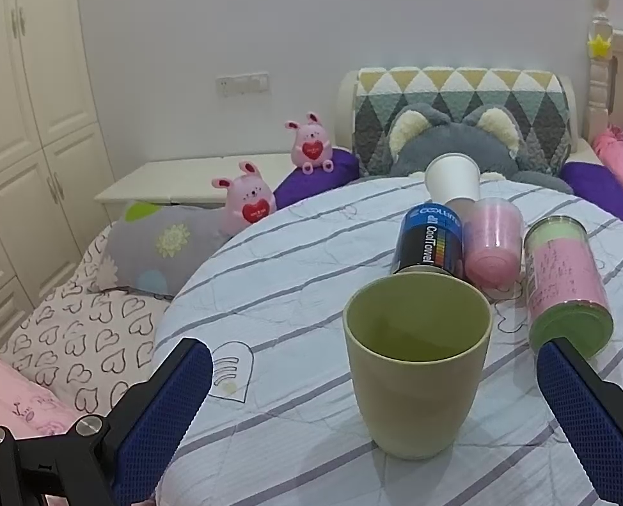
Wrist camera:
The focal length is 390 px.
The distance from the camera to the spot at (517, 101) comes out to 3.1 feet.
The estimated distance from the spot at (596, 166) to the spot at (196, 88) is 4.8 feet.
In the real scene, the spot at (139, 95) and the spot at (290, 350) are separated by 5.5 feet, point to point.
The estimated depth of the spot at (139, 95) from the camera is 5.2 feet.
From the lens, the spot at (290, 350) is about 1.0 feet away.
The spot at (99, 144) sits 5.8 feet from the camera.
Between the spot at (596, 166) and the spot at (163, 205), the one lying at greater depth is the spot at (163, 205).
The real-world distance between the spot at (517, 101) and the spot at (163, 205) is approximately 4.0 feet.
